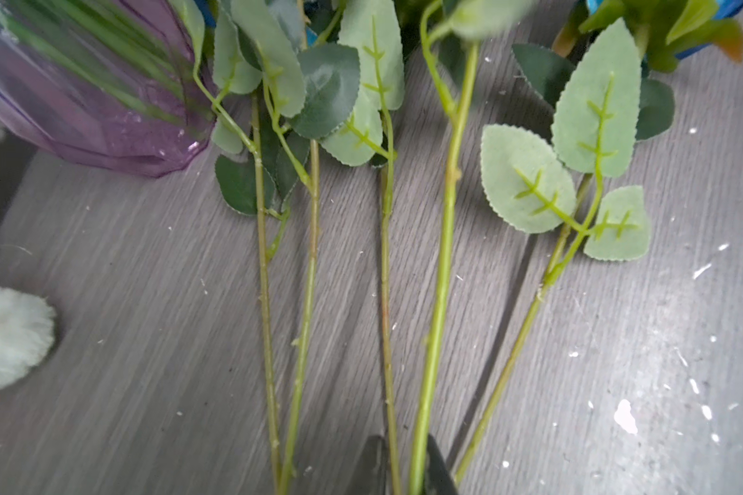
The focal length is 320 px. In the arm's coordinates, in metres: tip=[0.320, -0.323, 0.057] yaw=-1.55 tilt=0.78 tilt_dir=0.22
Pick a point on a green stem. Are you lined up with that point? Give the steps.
Green stem: pixel (545, 285)
Spot straight below the gripper: (412, 430)
Offset right in the picture ≈ 0.058 m
Offset up in the picture ≈ 0.056 m
Picture right, in the arm's axes = (cos(yaw), sin(yaw)) = (cos(-1.55), sin(-1.55)) = (0.021, -1.000)
Picture up, in the arm's axes = (-sin(yaw), cos(yaw)) = (1.000, 0.021)
Move = offset right × picture right + offset up × picture up = 0.058 × (0.021, -1.000) + 0.056 × (1.000, 0.021) = (0.057, -0.057) m
New position = tip + move = (0.320, -0.323) + (0.057, -0.057) = (0.377, -0.380) m
Distance to move = √(0.057² + (-0.057)²) = 0.081 m
Lined up (within 0.02 m)? 0.081 ≥ 0.02, so no
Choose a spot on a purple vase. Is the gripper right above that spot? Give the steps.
Purple vase: pixel (59, 111)
Spot straight below the gripper: (412, 430)
Offset right in the picture ≈ -0.136 m
Offset up in the picture ≈ 0.118 m
Picture right, in the arm's axes = (cos(yaw), sin(yaw)) = (cos(-1.55), sin(-1.55)) = (0.021, -1.000)
Picture up, in the arm's axes = (-sin(yaw), cos(yaw)) = (1.000, 0.021)
Move = offset right × picture right + offset up × picture up = -0.136 × (0.021, -1.000) + 0.118 × (1.000, 0.021) = (0.115, 0.138) m
New position = tip + move = (0.320, -0.323) + (0.115, 0.138) = (0.435, -0.185) m
Distance to move = √(0.115² + 0.138²) = 0.180 m
Lined up (within 0.02 m)? 0.180 ≥ 0.02, so no
